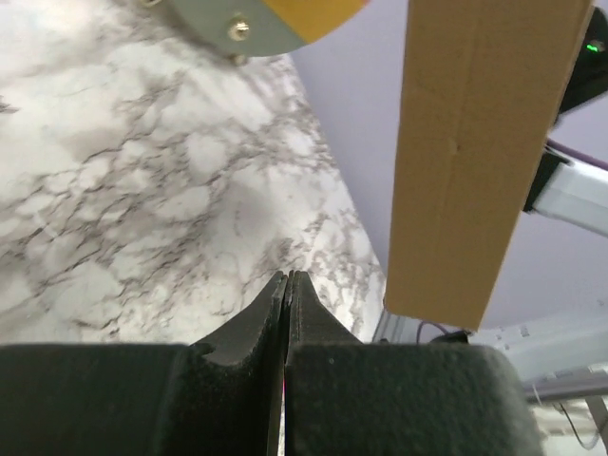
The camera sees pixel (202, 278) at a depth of 31.3cm.
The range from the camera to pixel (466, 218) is 15.6cm.
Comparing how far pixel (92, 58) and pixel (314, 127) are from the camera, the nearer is pixel (92, 58).
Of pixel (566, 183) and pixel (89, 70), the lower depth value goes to pixel (89, 70).
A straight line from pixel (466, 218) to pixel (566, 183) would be 24.2cm long.
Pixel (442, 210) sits 15.7cm from the camera.
